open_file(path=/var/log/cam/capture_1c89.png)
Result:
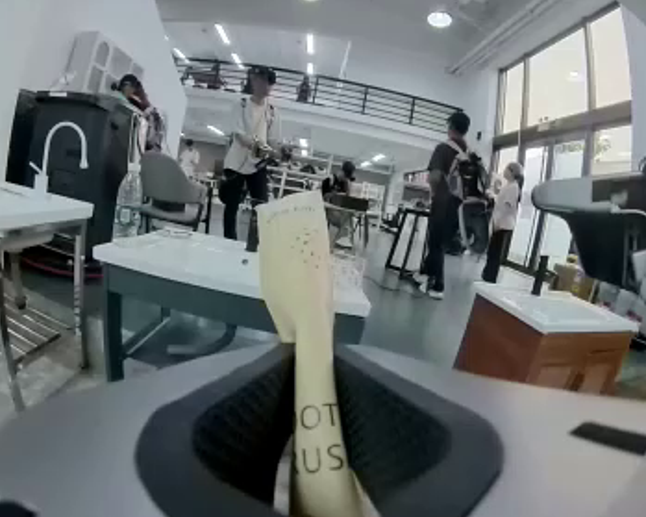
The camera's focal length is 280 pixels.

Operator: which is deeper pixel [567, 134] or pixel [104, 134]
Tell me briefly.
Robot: Between pixel [567, 134] and pixel [104, 134], the greater distance from the camera belongs to pixel [567, 134].
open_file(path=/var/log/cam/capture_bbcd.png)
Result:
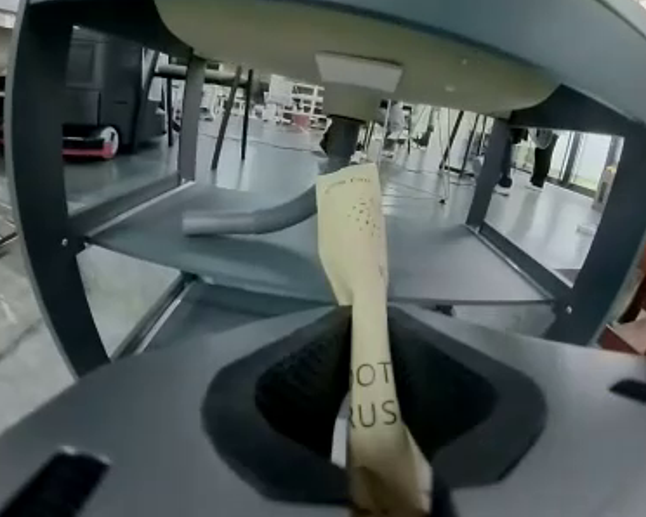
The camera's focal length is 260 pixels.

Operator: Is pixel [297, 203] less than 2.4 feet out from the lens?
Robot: yes
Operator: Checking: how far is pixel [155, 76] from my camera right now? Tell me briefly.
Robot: From the lens, pixel [155, 76] is about 3.2 feet away.
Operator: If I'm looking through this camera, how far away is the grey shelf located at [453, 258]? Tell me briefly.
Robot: The range from the camera to the grey shelf located at [453, 258] is 1.3 feet.
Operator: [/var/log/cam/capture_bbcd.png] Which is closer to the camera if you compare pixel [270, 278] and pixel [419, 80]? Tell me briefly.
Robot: Of pixel [270, 278] and pixel [419, 80], nearest the camera position is pixel [419, 80].
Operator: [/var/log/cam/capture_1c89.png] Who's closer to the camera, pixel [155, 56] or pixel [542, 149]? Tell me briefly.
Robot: Depth-wise, of pixel [155, 56] and pixel [542, 149], the nearer is pixel [155, 56].
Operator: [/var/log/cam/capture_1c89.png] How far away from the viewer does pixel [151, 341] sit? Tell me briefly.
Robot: The camera is separated from pixel [151, 341] by 2.7 feet.
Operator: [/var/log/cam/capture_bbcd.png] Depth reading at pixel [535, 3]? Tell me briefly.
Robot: Pixel [535, 3] appears at a camera distance of 0.3 feet.
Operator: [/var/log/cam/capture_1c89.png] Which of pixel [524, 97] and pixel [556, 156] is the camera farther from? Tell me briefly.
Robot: Checking pixel [524, 97] against pixel [556, 156], the farther from the camera turns out to be pixel [524, 97].
